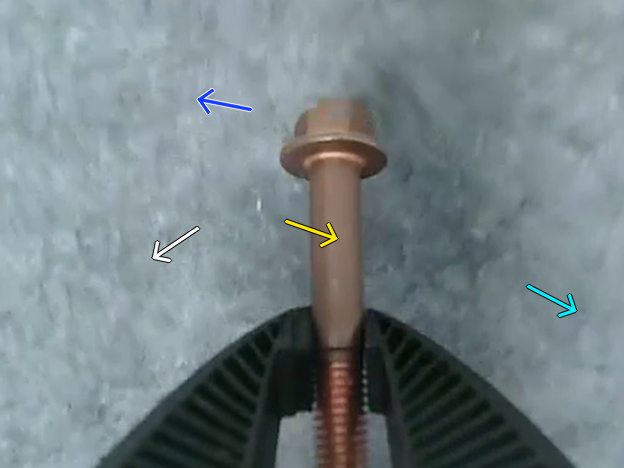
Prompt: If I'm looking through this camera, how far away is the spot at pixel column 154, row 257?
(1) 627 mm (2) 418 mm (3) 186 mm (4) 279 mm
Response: (3)

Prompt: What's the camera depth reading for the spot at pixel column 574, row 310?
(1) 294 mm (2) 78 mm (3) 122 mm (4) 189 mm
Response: (4)

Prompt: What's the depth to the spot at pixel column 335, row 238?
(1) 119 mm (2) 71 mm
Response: (1)

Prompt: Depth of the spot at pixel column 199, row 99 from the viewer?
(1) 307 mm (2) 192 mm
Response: (2)

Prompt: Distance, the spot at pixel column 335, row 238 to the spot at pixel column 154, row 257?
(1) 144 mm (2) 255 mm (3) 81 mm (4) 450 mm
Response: (3)

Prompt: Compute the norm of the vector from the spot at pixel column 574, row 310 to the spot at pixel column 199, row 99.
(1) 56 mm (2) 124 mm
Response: (2)

